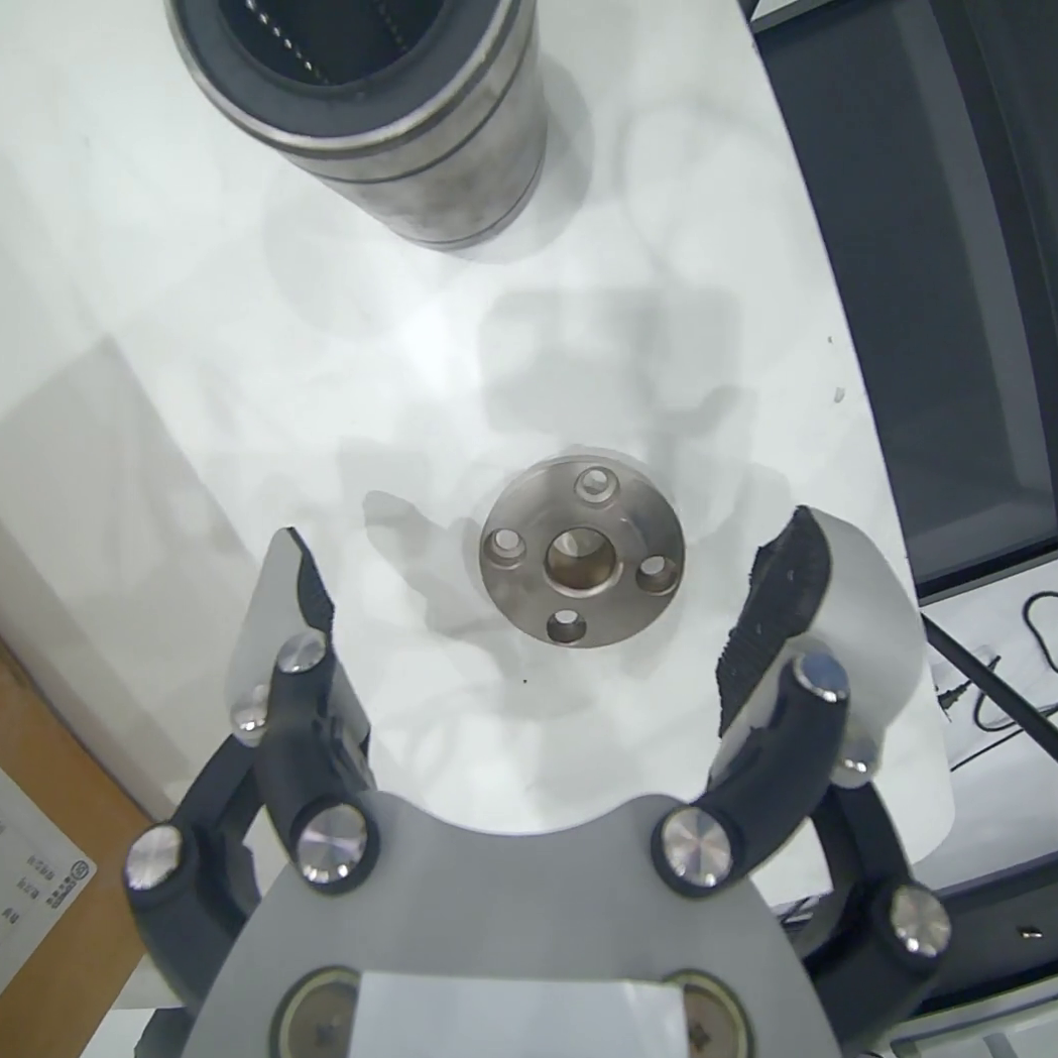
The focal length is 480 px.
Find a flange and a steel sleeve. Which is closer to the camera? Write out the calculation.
Flange: pixel (581, 578), depth ≈ 13.8 cm
Steel sleeve: pixel (360, 103), depth ≈ 5.9 cm
Comparison: 5.9 < 13.8
Answer: steel sleeve
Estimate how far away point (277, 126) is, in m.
0.060
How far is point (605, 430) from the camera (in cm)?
14.1
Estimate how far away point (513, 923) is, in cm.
5.1
